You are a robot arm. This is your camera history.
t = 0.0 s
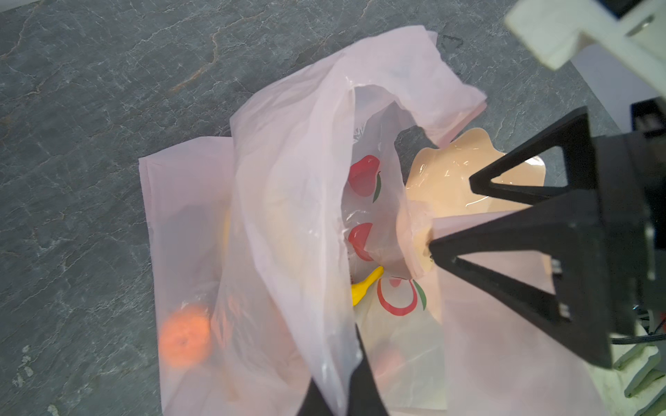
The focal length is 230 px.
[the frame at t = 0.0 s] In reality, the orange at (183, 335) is two inches wide.
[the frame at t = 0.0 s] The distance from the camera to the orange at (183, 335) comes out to eleven inches.
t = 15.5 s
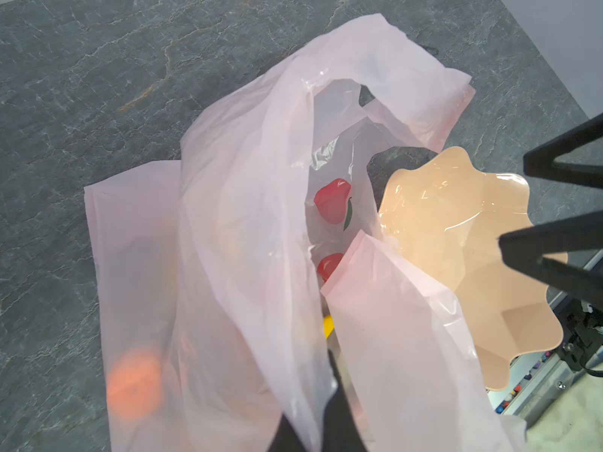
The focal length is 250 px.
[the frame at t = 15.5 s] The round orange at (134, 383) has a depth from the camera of ten inches.
